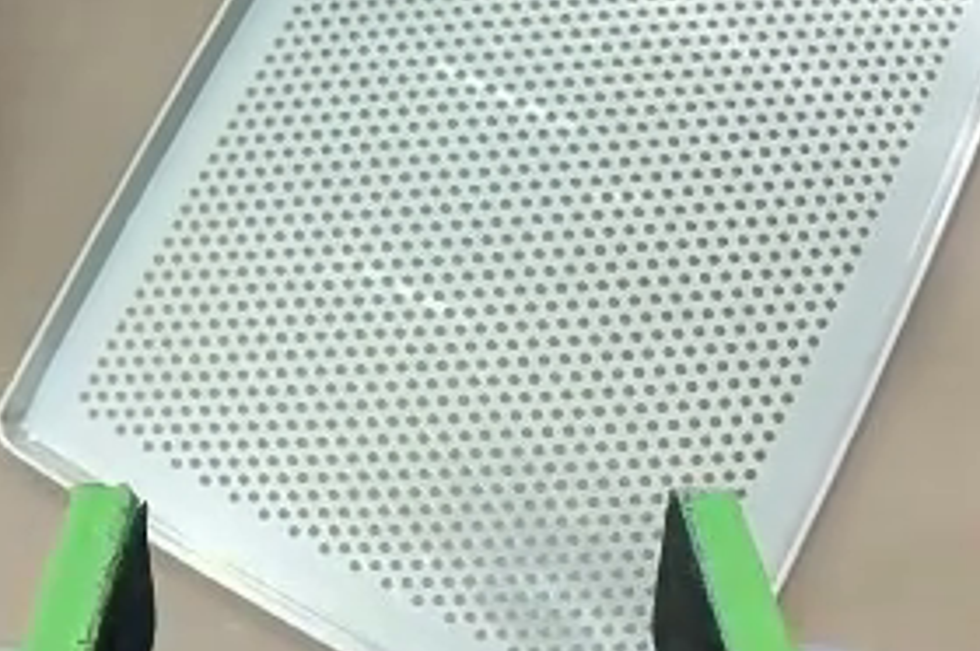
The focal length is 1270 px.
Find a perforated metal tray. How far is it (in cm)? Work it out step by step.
Position in the image: (526, 211)
Edge pixels: (222, 16), (874, 377)
Size in the image = √((874 - 222)² + (377 - 16)²) = 745 px
Real size ≈ 30.8 cm
Distance = focal length × real size / size in the image = 1270 × 30.8 / 745 = 52.5 cm
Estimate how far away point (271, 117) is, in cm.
52.7
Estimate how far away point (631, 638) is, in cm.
45.4
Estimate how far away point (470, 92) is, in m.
0.518
